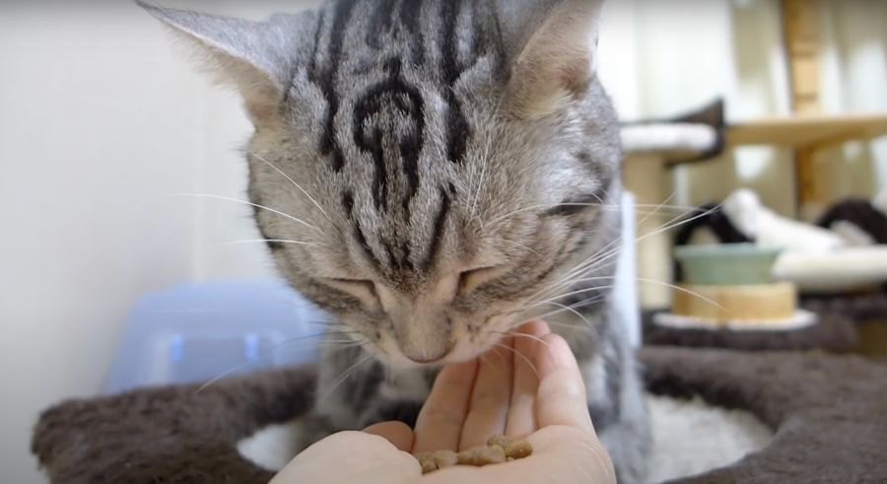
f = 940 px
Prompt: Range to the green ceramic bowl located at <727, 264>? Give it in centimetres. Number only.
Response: 131.2

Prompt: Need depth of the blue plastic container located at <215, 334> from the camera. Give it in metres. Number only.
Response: 1.210

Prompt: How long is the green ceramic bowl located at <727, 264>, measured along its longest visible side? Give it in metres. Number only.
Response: 0.133

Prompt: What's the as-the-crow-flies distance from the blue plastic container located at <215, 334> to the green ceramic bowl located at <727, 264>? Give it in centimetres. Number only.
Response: 70.6

